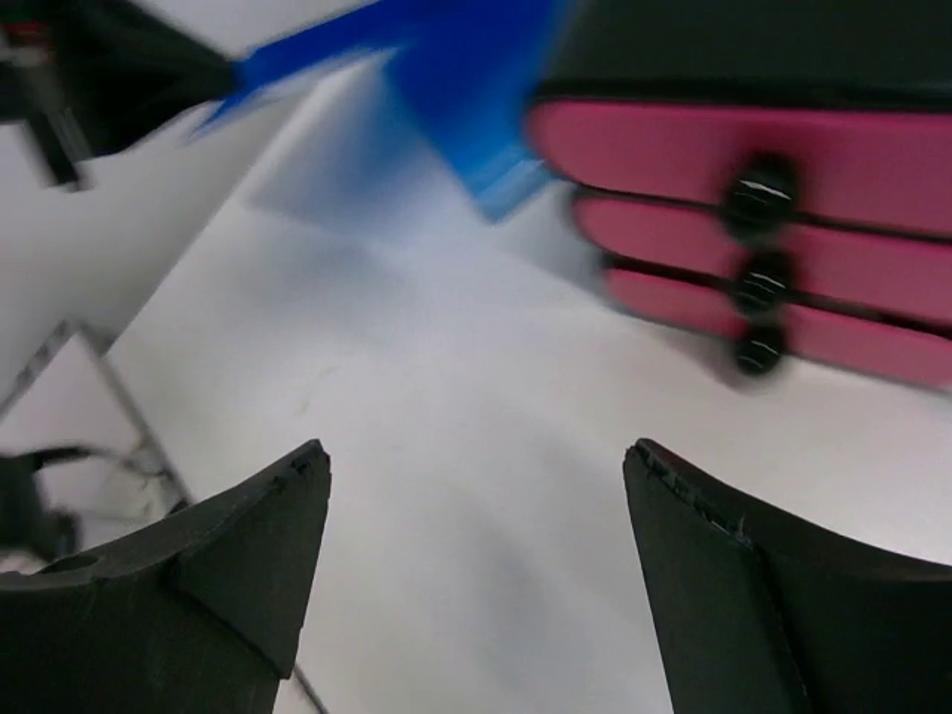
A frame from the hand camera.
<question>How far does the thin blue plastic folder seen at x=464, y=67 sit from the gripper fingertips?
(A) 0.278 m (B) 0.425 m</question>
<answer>(B) 0.425 m</answer>
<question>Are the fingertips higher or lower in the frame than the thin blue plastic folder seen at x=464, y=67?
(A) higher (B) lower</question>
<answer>(B) lower</answer>
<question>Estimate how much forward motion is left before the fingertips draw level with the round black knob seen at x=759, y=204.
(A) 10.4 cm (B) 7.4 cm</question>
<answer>(B) 7.4 cm</answer>
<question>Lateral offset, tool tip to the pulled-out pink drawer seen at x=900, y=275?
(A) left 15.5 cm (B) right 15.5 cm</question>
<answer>(B) right 15.5 cm</answer>
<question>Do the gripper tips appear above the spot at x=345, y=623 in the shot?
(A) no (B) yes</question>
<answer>(B) yes</answer>
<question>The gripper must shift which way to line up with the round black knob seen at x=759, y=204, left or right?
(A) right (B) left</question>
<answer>(A) right</answer>
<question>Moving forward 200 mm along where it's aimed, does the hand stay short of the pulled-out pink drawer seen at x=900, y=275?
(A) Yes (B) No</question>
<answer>(B) No</answer>
